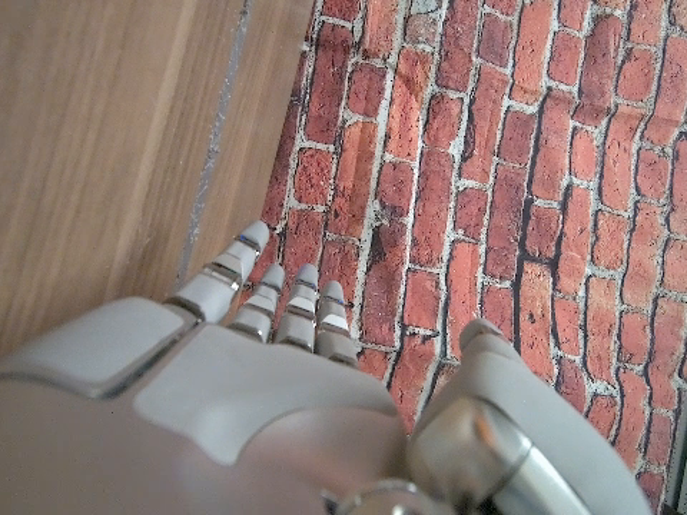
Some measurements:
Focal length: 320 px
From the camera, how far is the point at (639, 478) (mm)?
558 mm
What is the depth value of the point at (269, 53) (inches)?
13.5 in
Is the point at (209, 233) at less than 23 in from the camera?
yes
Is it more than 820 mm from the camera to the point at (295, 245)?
no
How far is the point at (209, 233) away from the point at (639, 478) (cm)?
79.3 cm
